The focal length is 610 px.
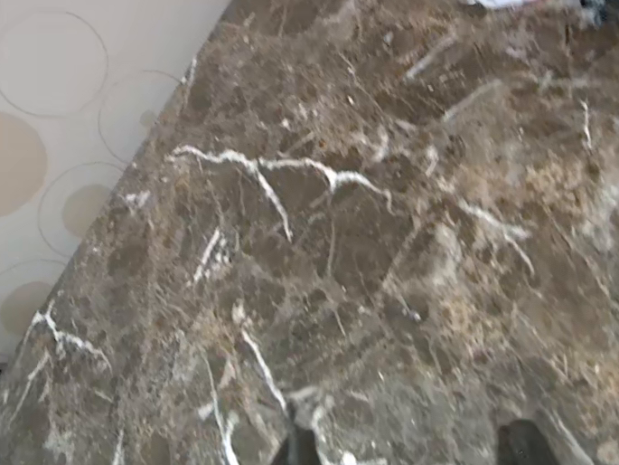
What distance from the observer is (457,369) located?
28.6cm

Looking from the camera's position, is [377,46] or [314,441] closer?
[314,441]

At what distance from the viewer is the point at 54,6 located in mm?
635

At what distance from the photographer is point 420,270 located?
32.2cm

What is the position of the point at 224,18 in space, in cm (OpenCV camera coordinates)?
(-8.8, -21.2, 63.6)

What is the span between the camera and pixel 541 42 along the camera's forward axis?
12.12 inches

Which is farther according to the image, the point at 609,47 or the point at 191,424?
the point at 191,424

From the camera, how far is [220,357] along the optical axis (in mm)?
423

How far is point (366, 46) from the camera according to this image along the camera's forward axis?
1.412ft

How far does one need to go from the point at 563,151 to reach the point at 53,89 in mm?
554

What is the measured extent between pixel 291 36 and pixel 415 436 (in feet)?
1.103

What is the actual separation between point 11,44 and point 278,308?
421 mm

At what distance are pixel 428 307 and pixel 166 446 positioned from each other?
0.681ft

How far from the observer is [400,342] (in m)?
0.317

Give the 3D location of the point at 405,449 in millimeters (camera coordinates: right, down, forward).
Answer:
(46, 89, 295)

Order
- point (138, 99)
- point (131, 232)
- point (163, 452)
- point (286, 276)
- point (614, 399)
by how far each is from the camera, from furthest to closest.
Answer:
point (138, 99) > point (131, 232) > point (163, 452) > point (286, 276) > point (614, 399)

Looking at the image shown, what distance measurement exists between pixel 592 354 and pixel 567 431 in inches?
1.13

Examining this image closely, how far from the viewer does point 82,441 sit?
1.686ft

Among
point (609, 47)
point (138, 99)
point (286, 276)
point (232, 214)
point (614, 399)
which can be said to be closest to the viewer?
point (614, 399)

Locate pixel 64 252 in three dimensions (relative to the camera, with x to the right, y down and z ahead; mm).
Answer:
(-259, 12, 735)

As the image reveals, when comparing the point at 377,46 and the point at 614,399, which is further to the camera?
the point at 377,46

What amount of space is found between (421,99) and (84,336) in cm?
36.4

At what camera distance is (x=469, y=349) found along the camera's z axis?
0.284m
